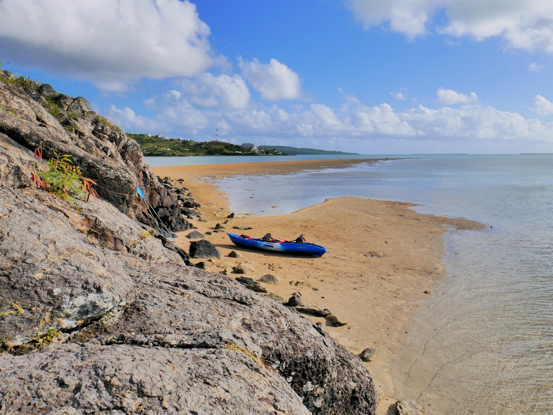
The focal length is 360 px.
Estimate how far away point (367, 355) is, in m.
6.871
